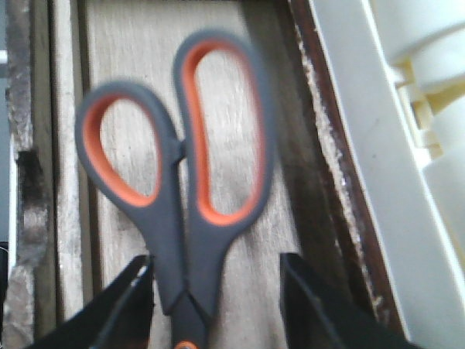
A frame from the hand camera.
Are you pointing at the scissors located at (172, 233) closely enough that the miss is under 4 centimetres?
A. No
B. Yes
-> B
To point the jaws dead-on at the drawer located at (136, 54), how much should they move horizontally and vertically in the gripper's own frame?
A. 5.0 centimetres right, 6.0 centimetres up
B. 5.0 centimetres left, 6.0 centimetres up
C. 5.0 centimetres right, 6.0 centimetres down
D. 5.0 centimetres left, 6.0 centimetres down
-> B
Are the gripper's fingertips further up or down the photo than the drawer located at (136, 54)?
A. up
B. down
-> B
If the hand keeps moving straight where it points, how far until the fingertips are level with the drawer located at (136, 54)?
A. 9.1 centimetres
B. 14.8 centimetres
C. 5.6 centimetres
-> B
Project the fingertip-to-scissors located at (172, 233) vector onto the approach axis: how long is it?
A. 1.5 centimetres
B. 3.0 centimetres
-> A
